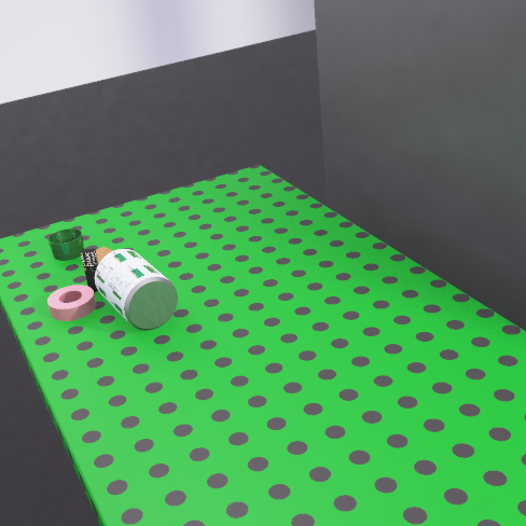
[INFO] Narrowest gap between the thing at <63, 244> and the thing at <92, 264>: 106 millimetres
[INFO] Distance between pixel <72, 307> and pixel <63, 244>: 181 millimetres
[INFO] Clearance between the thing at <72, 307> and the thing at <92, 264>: 12 millimetres
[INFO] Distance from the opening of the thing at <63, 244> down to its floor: 27 millimetres
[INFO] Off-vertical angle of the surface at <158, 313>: 0 degrees
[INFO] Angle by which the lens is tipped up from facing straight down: 62 degrees
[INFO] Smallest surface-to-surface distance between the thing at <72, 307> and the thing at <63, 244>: 118 millimetres
